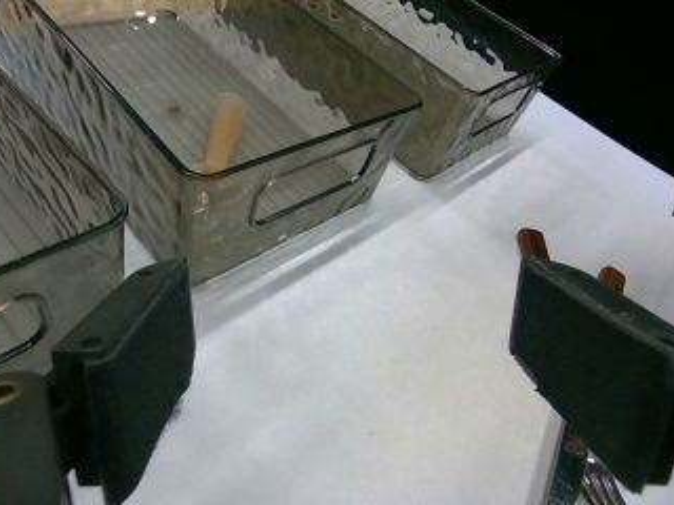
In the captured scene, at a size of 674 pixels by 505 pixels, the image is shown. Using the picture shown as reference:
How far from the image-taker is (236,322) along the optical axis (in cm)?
22.2

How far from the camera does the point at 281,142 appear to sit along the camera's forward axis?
31.7 cm

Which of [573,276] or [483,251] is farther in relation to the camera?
[483,251]

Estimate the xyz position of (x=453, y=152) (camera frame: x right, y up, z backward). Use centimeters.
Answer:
(8.5, 7.4, -33.9)

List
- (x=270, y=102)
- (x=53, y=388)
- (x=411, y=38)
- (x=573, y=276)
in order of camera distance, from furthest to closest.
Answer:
1. (x=411, y=38)
2. (x=270, y=102)
3. (x=573, y=276)
4. (x=53, y=388)

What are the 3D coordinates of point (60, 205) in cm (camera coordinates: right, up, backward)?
(-12.0, 2.1, -19.2)

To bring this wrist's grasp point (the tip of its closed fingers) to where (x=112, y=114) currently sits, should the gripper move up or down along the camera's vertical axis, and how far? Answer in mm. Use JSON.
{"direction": "up", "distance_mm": 67}

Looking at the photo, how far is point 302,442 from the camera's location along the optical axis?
19.5 cm

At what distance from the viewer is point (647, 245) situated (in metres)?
0.379

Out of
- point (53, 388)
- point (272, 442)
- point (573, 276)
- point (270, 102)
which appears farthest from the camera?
point (270, 102)

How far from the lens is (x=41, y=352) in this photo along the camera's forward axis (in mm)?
161

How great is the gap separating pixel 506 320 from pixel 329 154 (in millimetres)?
149

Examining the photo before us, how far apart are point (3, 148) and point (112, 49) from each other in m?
0.153

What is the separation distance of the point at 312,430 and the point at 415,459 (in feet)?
0.160

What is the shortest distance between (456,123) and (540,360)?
0.241 m

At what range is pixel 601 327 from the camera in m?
0.077

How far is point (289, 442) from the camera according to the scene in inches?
7.63

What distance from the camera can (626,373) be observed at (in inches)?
2.85

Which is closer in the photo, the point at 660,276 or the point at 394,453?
the point at 394,453

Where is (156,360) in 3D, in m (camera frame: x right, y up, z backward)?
(-0.032, -0.019, -0.079)

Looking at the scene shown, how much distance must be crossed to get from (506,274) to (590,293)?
23.3 centimetres

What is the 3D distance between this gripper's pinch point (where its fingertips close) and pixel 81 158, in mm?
112

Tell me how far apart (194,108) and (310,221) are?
0.416 ft

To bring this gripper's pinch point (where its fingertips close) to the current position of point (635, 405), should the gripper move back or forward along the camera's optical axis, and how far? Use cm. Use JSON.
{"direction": "back", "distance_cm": 4.2}

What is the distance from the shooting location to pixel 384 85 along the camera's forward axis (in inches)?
10.65

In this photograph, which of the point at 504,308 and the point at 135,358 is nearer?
the point at 135,358

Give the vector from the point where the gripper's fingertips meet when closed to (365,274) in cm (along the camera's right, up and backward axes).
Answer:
(1.1, -0.5, -15.4)
